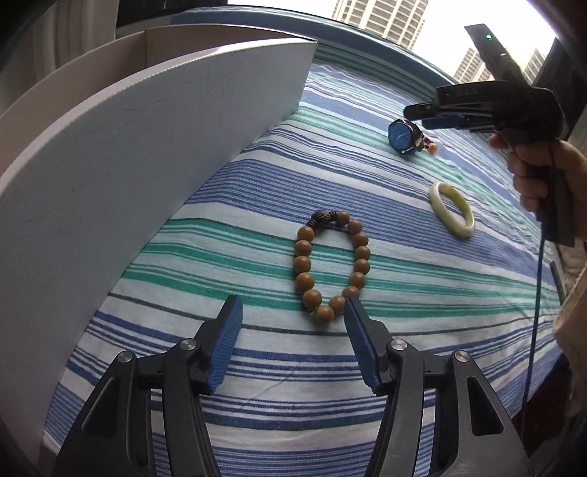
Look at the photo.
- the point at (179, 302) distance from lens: 11.6 centimeters
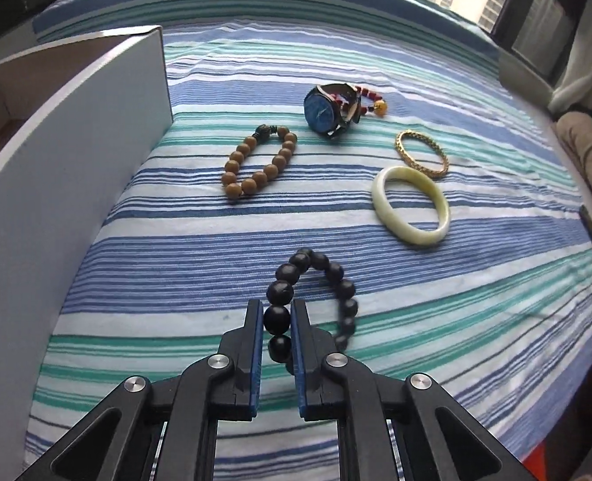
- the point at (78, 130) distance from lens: 11.0 centimeters
